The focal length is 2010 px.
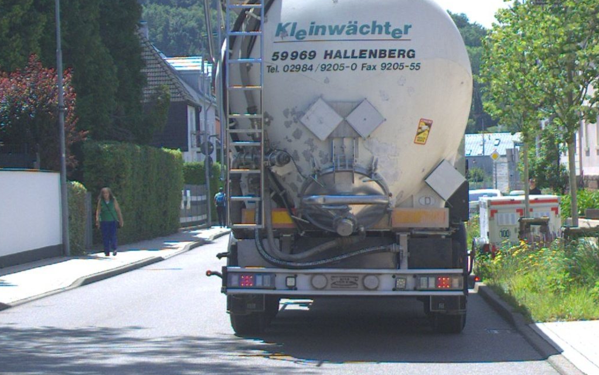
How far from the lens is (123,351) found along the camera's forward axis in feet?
63.6

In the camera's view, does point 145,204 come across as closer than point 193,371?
No

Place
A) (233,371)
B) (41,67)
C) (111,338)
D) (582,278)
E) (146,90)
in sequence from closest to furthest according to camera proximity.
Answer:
(233,371) < (111,338) < (582,278) < (41,67) < (146,90)

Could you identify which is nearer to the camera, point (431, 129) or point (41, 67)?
point (431, 129)

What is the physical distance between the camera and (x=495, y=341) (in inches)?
792

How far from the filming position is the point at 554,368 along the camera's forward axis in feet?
56.0

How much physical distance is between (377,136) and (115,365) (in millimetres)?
3225

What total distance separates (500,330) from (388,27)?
4.47 metres

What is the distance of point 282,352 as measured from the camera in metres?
19.0

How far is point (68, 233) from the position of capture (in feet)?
143

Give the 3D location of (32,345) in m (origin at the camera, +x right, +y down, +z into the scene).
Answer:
(-2.70, 1.59, 20.42)

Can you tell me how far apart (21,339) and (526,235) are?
15.1 m

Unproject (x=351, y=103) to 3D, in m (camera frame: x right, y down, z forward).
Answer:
(0.49, -0.77, 18.62)

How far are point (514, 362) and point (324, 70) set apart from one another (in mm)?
3269

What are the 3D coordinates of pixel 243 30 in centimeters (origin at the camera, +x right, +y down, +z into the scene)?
(-52, -146, 1885)

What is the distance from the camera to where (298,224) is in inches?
756

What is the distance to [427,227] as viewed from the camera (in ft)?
63.6

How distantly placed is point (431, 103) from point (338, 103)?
2.91 ft

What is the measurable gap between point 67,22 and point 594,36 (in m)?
33.8

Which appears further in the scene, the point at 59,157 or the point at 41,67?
the point at 41,67

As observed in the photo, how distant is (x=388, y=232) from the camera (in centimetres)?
2154

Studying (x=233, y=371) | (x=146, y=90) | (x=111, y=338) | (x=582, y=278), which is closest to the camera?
(x=233, y=371)

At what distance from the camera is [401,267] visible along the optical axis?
1913 cm
